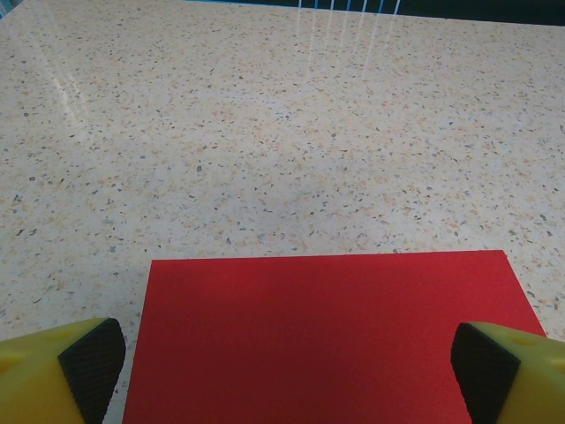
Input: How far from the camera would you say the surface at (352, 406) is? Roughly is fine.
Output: Approx. 14 centimeters
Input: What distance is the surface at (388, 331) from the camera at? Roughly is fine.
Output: Approx. 16 centimeters
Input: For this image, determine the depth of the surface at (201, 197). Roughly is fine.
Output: Approx. 20 centimeters
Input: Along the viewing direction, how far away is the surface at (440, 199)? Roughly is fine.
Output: Approx. 21 centimeters
